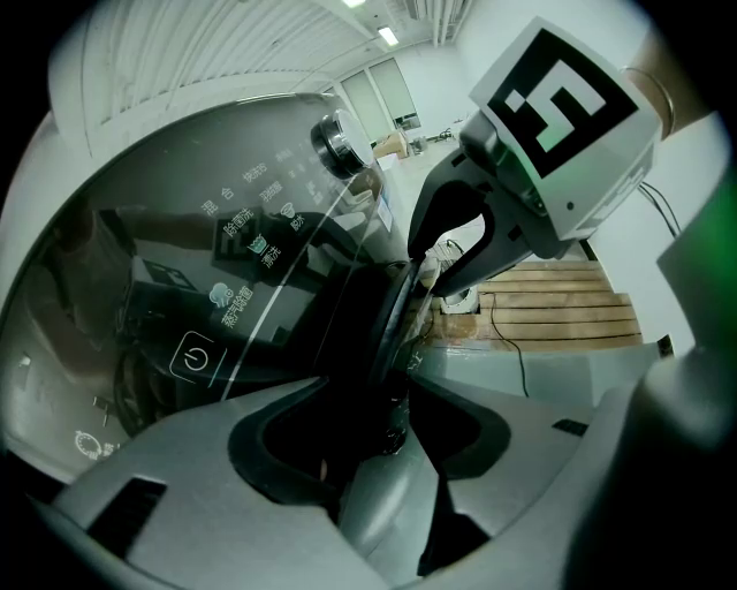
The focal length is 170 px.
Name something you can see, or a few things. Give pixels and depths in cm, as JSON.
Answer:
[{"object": "control panel", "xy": [253, 249], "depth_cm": 8.0}]

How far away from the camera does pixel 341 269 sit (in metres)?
0.139

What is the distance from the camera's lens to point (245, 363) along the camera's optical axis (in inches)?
2.85

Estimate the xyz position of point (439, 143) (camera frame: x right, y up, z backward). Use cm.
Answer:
(209.7, 446.7, -401.6)

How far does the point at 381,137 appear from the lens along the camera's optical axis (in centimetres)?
421.2

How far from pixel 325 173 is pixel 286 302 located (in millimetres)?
113

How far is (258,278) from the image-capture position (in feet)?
0.270

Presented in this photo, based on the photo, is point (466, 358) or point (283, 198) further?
point (466, 358)

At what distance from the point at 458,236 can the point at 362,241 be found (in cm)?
180.3

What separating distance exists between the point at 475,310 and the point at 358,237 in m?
0.946

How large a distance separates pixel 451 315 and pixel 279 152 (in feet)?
3.193

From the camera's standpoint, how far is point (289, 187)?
3.91 inches

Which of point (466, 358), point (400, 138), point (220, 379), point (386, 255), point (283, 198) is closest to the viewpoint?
point (220, 379)

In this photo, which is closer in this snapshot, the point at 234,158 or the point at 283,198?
the point at 234,158

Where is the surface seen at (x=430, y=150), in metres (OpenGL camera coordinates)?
(1.663, 3.884, -3.791)

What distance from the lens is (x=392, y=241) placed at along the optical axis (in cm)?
23.0

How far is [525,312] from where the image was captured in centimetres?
84.2

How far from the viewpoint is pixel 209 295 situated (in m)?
0.061
